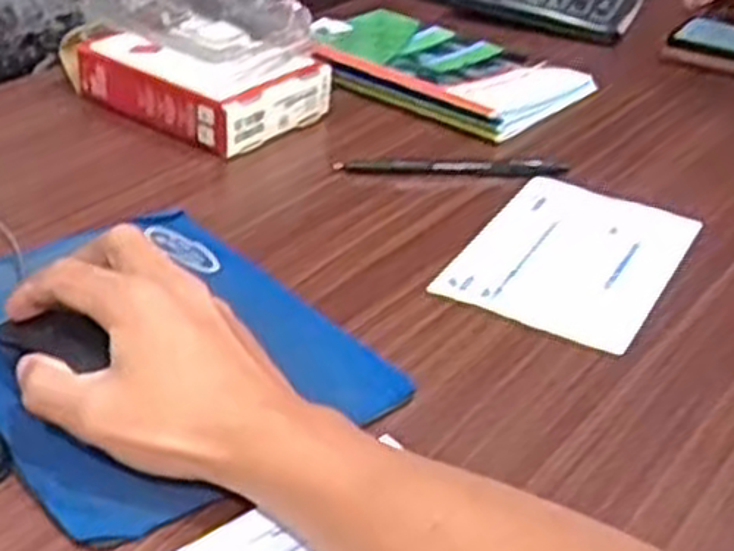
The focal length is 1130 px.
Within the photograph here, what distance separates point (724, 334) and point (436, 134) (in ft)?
0.868

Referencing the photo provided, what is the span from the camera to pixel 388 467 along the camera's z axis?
40.6 cm

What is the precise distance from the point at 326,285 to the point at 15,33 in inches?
15.22

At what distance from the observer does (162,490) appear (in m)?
0.452

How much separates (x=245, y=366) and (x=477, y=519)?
0.388 ft

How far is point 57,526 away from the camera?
433 mm

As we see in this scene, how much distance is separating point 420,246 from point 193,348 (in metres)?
0.206

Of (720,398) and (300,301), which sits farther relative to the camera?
(300,301)

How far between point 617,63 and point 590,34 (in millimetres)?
60

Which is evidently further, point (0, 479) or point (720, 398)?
point (720, 398)

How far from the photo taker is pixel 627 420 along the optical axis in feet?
1.692

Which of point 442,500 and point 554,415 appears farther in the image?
point 554,415

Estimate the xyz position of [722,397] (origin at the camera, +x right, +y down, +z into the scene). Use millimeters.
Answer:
(163, 56, 526)

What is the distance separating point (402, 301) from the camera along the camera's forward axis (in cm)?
58.2

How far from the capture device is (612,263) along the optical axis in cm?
64.1

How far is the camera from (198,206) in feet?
2.345

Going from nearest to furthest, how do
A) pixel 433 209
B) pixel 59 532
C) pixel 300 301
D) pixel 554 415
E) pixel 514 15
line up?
pixel 59 532, pixel 554 415, pixel 300 301, pixel 433 209, pixel 514 15

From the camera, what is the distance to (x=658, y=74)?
90.1 centimetres

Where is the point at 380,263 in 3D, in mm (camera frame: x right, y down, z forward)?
(7, -6, 609)

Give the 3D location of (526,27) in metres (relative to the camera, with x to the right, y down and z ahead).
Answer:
(0.133, -0.208, 0.941)

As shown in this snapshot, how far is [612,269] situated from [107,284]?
11.92 inches

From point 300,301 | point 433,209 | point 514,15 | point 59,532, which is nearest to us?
point 59,532

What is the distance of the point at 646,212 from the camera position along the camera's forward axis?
26.49 inches
